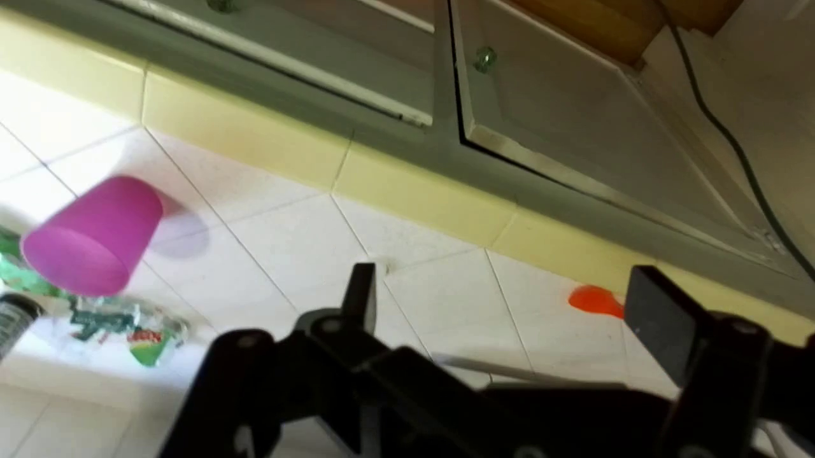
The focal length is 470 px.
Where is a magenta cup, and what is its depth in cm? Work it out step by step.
Pixel: (83, 250)
Edge pixels: (73, 202), (129, 278)
Span in the image = √((129 − 73)² + (278 − 202)²) = 94 px
Real span ≈ 7.0 cm
Depth = focal length × real span / span in the image = 470 × 7.0 / 94 = 35.0 cm
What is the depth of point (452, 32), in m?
0.719
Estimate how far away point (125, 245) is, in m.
0.347
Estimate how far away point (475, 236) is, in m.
0.428
